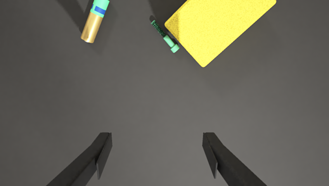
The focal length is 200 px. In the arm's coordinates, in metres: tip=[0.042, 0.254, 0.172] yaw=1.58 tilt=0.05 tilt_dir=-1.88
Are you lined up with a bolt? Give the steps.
Bolt: at (166, 37)
Going straight down, the gripper lands at: (161, 98)
Offset right in the image ≈ 0.005 m
Offset up in the image ≈ 0.075 m
Image right, in the arm's axes = (cos(yaw), sin(yaw)) = (cos(1.58), sin(1.58)) = (-0.009, 1.000)
Image up, in the arm's axes = (-sin(yaw), cos(yaw)) = (-1.000, -0.009)
Move = offset right × image right + offset up × image up = 0.005 × (-0.009, 1.000) + 0.075 × (-1.000, -0.009) = (-0.075, 0.004) m
Target = tip + move = (0.042, 0.254) + (-0.075, 0.004) = (-0.033, 0.258) m
Length of the move = √((-0.075)² + 0.004²) = 0.075 m
Lined up (within 0.02 m)? 0.075 ≥ 0.02, so no
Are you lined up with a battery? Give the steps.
Battery: at (94, 20)
Going straight down, the gripper lands at: (161, 98)
Offset right in the image ≈ -0.072 m
Offset up in the image ≈ 0.093 m
Image right, in the arm's axes = (cos(yaw), sin(yaw)) = (cos(1.58), sin(1.58)) = (-0.009, 1.000)
Image up, in the arm's axes = (-sin(yaw), cos(yaw)) = (-1.000, -0.009)
Move = offset right × image right + offset up × image up = -0.072 × (-0.009, 1.000) + 0.093 × (-1.000, -0.009) = (-0.092, -0.073) m
Target = tip + move = (0.042, 0.254) + (-0.092, -0.073) = (-0.050, 0.181) m
Length of the move = √((-0.092)² + (-0.073)²) = 0.117 m
Lined up (within 0.02 m)? 0.117 ≥ 0.02, so no
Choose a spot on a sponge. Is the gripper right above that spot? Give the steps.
Sponge: at (214, 24)
Going straight down, the gripper lands at: (161, 98)
Offset right in the image ≈ 0.051 m
Offset up in the image ≈ 0.089 m
Image right, in the arm's axes = (cos(yaw), sin(yaw)) = (cos(1.58), sin(1.58)) = (-0.009, 1.000)
Image up, in the arm's axes = (-sin(yaw), cos(yaw)) = (-1.000, -0.009)
Move = offset right × image right + offset up × image up = 0.051 × (-0.009, 1.000) + 0.089 × (-1.000, -0.009) = (-0.089, 0.050) m
Target = tip + move = (0.042, 0.254) + (-0.089, 0.050) = (-0.047, 0.304) m
Length of the move = √((-0.089)² + 0.050²) = 0.102 m
Lined up (within 0.02 m)? 0.102 ≥ 0.02, so no
